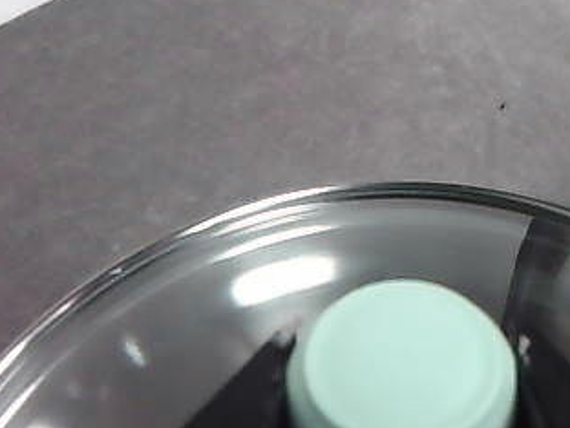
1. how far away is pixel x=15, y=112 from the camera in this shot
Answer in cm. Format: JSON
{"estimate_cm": 46.0}
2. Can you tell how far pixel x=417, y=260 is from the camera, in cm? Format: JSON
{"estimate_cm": 18.8}
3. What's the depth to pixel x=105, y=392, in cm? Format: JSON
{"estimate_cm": 17.3}
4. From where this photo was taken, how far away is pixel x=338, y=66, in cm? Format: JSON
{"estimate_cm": 47.7}
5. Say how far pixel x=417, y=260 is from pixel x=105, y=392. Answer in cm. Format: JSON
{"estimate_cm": 7.1}
